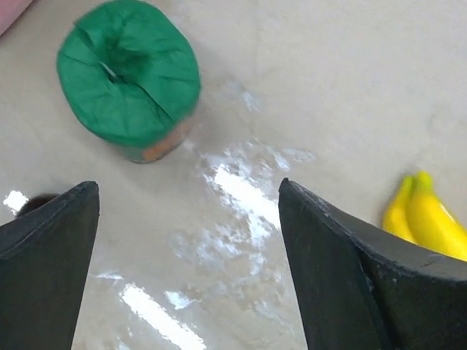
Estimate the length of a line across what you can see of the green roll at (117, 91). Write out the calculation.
Actual size ≈ 10.4 cm
Opposite edges: (84, 125), (178, 31)
Size in the image = √((178 - 84)² + (125 - 31)²) = 133 px
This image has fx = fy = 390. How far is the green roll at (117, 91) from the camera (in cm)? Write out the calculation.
Distance = focal length × actual size / size in the image = 390 × 10.4 / 133 = 30.5 cm
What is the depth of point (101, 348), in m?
0.367
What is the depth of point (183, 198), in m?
0.392
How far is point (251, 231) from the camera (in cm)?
38.5
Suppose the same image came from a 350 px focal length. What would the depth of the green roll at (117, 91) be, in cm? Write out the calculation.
Distance = focal length × actual size / size in the image = 350 × 10.4 / 133 = 27.4 cm
